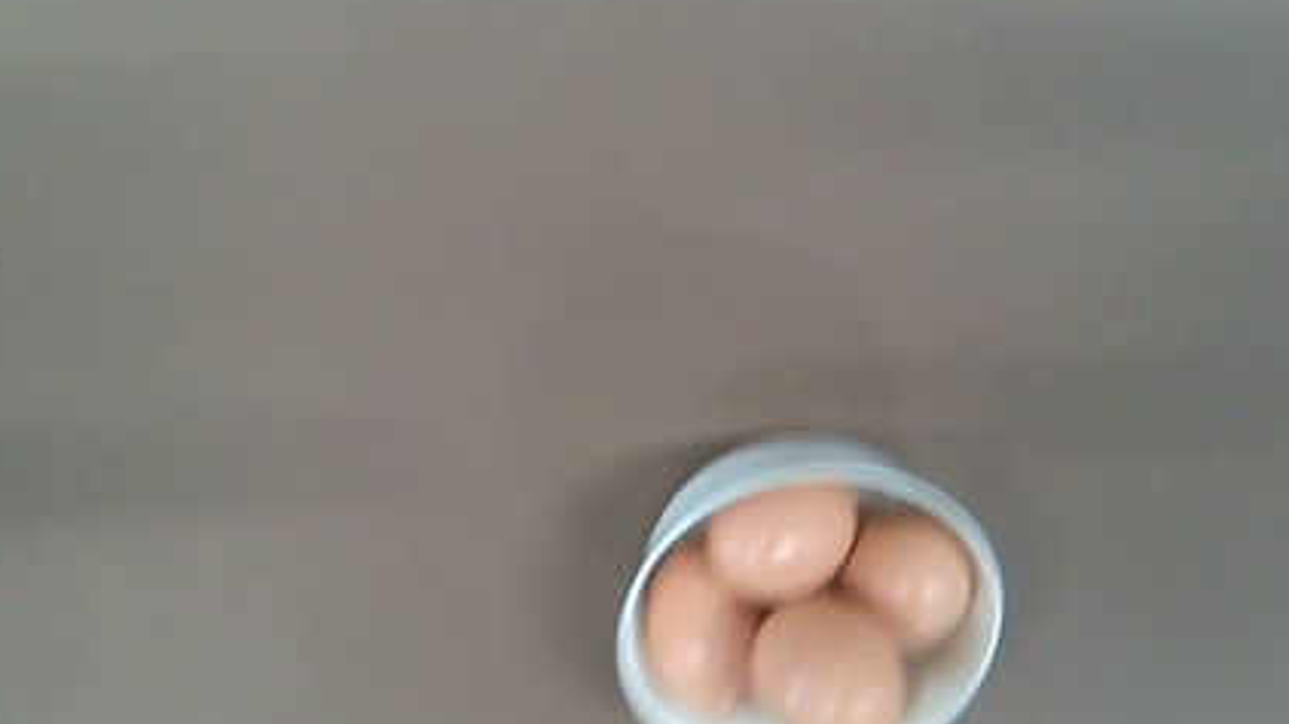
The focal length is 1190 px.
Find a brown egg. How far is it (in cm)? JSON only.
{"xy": [829, 673], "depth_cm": 34.2}
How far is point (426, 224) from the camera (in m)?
0.349
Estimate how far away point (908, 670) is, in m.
0.387
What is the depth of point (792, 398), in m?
0.377
